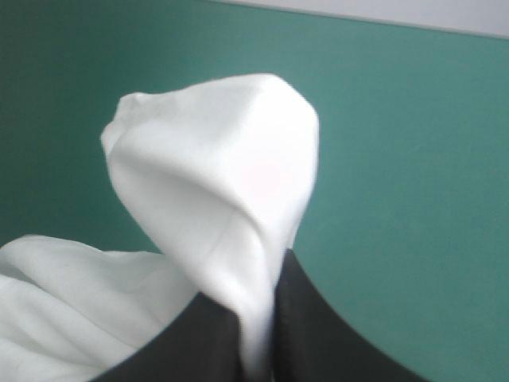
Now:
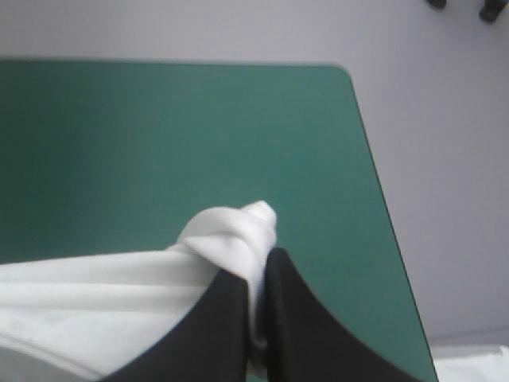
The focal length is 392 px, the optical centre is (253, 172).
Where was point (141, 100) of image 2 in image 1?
[284, 50]
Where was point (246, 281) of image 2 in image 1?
on the gripper
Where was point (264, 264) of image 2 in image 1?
on the gripper
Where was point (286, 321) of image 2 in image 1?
on the gripper
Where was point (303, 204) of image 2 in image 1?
[495, 251]
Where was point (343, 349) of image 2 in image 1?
on the gripper
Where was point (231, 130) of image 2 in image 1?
[404, 114]
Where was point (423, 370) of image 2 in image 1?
out of view
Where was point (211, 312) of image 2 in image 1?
on the gripper
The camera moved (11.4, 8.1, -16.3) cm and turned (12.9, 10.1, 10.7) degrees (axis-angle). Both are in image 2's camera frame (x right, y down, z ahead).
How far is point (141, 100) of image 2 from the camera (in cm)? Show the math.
Match in image 1: (284, 50)
Lens distortion: small
Corrected for the turn = (284, 50) rotated by (-12.9, -10.1, -10.7) degrees = (201, 144)
Disparity in x = 201 − 141 = 60 px
Pixels from centre = 201 − 253 = -52 px
Depth = (focal length × move right − pixels from centre × move ahead) ÷ disparity = (392 × 11.4 − (-52) × (-16.3)) ÷ 60 = (4468.8 − 847.6) ÷ 60 = 3621.2 ÷ 60 = 60.4 cm
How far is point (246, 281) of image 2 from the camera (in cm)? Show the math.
Match in image 1: it moves with the camera, so can't triangulate
Depth ≈ 9.7 cm
